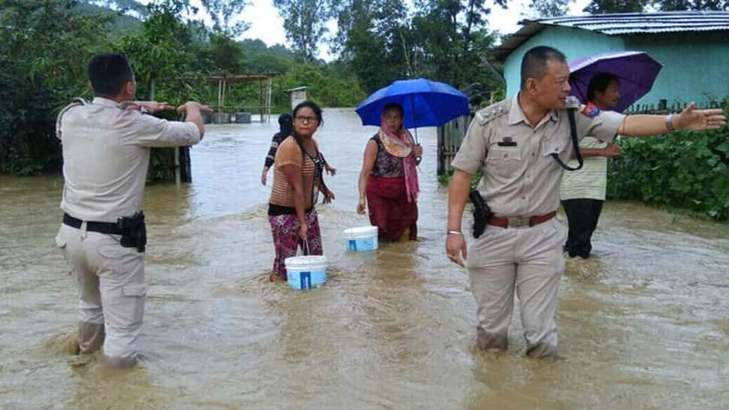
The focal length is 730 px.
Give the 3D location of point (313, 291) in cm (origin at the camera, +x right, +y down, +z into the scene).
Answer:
(-42, 72, 609)

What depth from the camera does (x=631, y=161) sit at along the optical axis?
34.8 ft

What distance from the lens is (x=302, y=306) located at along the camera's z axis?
5.71 meters

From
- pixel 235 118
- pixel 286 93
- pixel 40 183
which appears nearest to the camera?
pixel 40 183

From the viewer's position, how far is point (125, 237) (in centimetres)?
404

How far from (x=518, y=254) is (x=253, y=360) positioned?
1.75 m

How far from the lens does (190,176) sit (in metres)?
14.1

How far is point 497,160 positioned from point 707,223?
236 inches

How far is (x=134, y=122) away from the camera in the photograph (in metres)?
4.02

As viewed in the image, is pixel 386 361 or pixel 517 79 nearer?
pixel 386 361

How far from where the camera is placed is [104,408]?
151 inches

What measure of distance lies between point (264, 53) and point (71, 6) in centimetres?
6159

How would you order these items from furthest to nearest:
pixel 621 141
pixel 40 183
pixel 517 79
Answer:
pixel 517 79 > pixel 40 183 > pixel 621 141

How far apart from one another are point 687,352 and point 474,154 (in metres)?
1.91

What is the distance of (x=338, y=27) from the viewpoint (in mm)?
65000

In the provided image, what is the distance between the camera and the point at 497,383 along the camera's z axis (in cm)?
410

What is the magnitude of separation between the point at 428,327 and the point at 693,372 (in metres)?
1.72

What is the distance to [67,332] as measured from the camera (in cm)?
504

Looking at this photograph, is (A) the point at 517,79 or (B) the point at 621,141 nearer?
(B) the point at 621,141

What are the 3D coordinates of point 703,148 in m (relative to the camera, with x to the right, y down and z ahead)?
(4.31, -0.72, 9.33)

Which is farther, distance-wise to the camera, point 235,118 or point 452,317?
point 235,118

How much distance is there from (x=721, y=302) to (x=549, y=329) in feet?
7.17

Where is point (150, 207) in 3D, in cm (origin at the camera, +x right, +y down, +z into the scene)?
(-326, 3, 1118)
